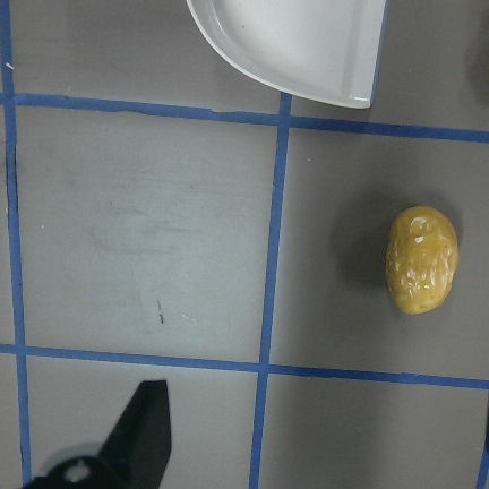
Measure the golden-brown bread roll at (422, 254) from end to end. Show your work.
Real size ~ 9.2 cm
Opposite edges: (422, 206), (422, 314)
Size in pixels = 314 - 206 = 108 px
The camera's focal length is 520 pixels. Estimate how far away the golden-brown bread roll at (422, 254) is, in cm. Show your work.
Depth = focal length * real size / size in pixels = 520 * 9.2 / 108 = 44.3 cm
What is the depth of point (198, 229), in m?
0.48
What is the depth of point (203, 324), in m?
0.49
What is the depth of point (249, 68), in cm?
41.0
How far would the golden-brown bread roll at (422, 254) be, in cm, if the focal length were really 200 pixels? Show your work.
Depth = focal length * real size / size in pixels = 200 * 9.2 / 108 = 17.0 cm
